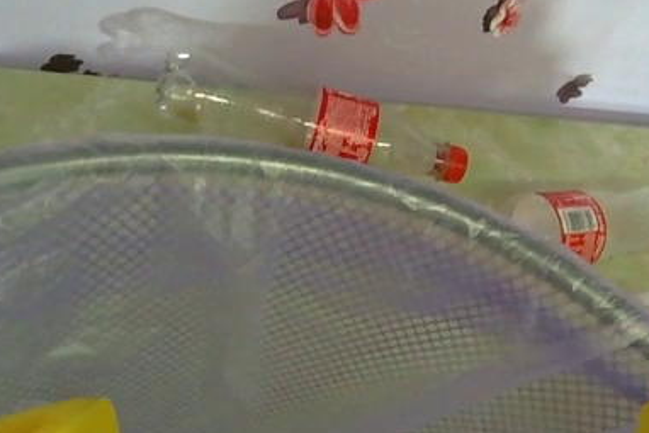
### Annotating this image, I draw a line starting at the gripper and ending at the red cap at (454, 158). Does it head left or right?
Right

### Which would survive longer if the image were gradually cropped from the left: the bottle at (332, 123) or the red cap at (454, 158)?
The red cap

